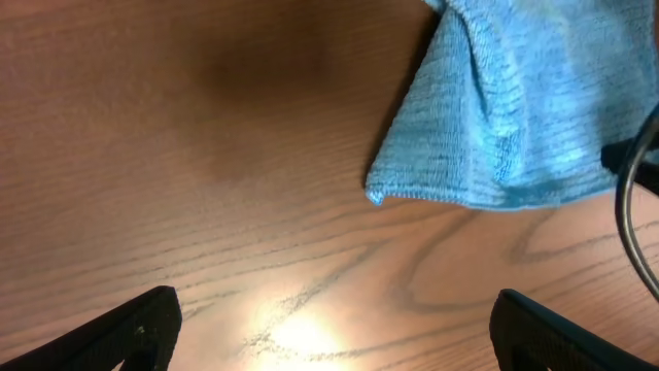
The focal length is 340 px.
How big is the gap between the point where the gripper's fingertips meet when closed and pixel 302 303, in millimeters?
128

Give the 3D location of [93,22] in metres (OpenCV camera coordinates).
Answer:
(-0.127, -0.087, 0.177)

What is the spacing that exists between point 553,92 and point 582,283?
0.496ft

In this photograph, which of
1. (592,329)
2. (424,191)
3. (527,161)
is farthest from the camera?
(592,329)

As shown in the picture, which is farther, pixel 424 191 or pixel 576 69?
pixel 576 69

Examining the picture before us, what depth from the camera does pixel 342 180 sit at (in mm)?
213

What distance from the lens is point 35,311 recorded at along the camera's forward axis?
184 mm

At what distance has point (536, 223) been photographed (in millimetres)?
246

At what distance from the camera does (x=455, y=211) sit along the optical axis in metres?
0.23

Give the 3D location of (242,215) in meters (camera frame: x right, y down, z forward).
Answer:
(-0.054, 0.018, 0.202)

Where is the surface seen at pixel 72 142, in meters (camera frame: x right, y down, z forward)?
(-0.141, -0.023, 0.180)

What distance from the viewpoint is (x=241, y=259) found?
20.5cm

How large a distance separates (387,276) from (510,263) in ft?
0.31

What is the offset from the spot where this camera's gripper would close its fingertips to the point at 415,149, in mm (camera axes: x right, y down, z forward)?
(49, -54, 95)

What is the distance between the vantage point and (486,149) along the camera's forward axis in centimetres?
22.7

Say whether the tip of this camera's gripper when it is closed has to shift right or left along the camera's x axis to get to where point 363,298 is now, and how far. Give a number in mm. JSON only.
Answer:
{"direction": "right", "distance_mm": 23}

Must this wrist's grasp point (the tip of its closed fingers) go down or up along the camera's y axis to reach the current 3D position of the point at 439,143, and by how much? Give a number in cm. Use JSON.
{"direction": "up", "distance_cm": 5.7}

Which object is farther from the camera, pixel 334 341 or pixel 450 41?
pixel 334 341

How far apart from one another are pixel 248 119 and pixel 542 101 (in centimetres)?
20.3

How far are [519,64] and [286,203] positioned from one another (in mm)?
176

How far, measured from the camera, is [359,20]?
0.21 meters

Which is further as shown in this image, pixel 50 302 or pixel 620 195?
pixel 620 195

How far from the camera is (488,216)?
0.24 meters

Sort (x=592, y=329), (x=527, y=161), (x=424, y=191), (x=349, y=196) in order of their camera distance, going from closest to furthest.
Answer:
(x=424, y=191), (x=349, y=196), (x=527, y=161), (x=592, y=329)

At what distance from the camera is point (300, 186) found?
0.21 m

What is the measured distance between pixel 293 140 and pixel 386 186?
0.204 ft

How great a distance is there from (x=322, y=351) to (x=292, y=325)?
0.094 feet
